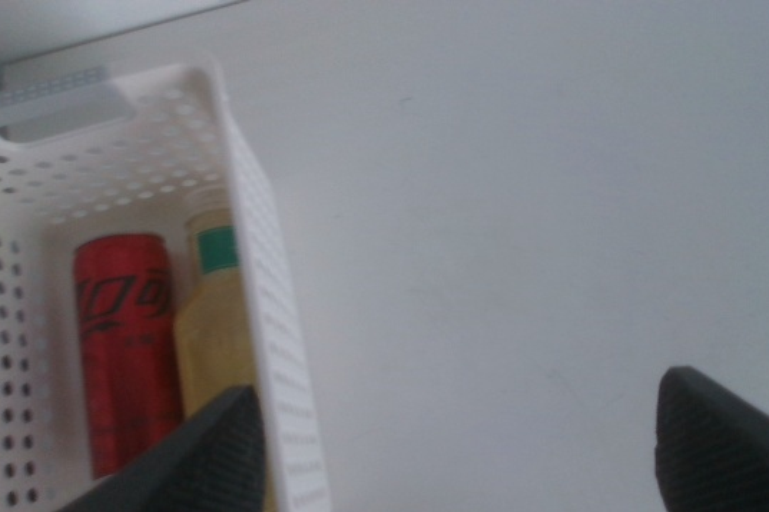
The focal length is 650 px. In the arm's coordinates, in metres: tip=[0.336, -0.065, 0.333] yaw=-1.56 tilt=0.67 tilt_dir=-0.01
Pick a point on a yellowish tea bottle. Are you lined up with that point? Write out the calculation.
Yellowish tea bottle: pixel (216, 329)
Spot straight below the gripper: (456, 451)
Error right in the image ≈ -0.132 m
Error up in the image ≈ 0.068 m
Image right, in the arm's axes = (cos(yaw), sin(yaw)) = (cos(-1.56), sin(-1.56)) = (0.011, -1.000)
Image up, in the arm's axes = (-sin(yaw), cos(yaw)) = (1.000, 0.011)
Move = error right × image right + error up × image up = -0.132 × (0.011, -1.000) + 0.068 × (1.000, 0.011) = (0.067, 0.133) m
New position = tip + move = (0.336, -0.065) + (0.067, 0.133) = (0.403, 0.068) m
Length of the move = √(0.067² + 0.133²) = 0.149 m
Lined up (within 0.02 m)? 0.149 ≥ 0.02, so no
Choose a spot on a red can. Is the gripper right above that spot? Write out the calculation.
Red can: pixel (126, 351)
Spot straight below the gripper: (456, 451)
Error right in the image ≈ -0.182 m
Error up in the image ≈ 0.059 m
Image right, in the arm's axes = (cos(yaw), sin(yaw)) = (cos(-1.56), sin(-1.56)) = (0.011, -1.000)
Image up, in the arm's axes = (-sin(yaw), cos(yaw)) = (1.000, 0.011)
Move = error right × image right + error up × image up = -0.182 × (0.011, -1.000) + 0.059 × (1.000, 0.011) = (0.057, 0.183) m
New position = tip + move = (0.336, -0.065) + (0.057, 0.183) = (0.393, 0.118) m
Length of the move = √(0.057² + 0.183²) = 0.192 m
Lined up (within 0.02 m)? 0.192 ≥ 0.02, so no
